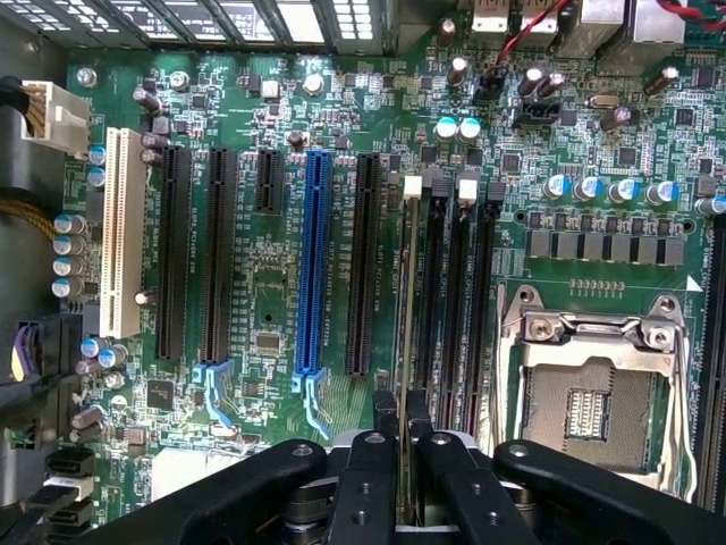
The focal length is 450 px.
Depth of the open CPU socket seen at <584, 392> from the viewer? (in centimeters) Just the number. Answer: 18.1
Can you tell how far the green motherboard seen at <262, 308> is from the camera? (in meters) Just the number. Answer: 0.192
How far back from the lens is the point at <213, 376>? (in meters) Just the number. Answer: 0.179
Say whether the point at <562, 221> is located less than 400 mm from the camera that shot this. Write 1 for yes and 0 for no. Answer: 1
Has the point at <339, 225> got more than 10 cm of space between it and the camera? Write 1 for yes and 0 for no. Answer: 1
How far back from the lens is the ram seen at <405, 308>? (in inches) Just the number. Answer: 7.3
